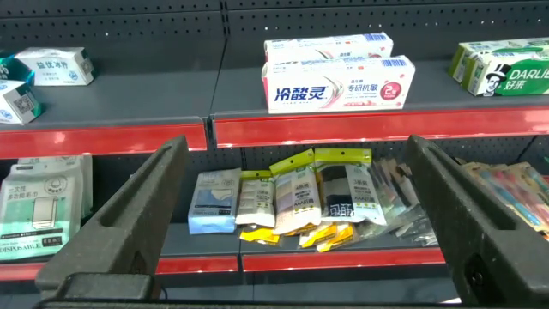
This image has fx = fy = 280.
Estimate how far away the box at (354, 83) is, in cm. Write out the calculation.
Physical span ≈ 18.2 cm
Edges: (264, 87), (411, 82)
Span in pixels = √((411 - 264)² + (87 - 82)²) = 147 px
Depth = focal length × physical span / span in pixels = 280 × 18.2 / 147 = 34.7 cm
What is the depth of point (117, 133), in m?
0.38
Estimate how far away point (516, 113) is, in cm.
39.7
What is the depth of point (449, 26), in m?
0.60
